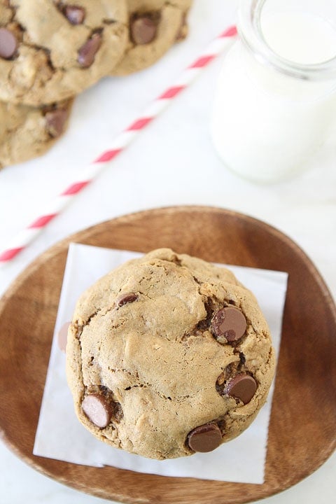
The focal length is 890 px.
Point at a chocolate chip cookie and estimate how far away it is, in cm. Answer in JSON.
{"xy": [167, 355], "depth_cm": 35.4}
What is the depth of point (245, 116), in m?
0.398
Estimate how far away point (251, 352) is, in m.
0.357
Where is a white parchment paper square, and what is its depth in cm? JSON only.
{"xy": [100, 453], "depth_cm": 39.3}
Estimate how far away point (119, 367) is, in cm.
35.2
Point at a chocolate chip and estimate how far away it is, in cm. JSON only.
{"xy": [204, 437], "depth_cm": 35.2}
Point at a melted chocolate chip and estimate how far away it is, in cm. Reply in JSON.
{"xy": [228, 325], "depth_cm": 35.5}
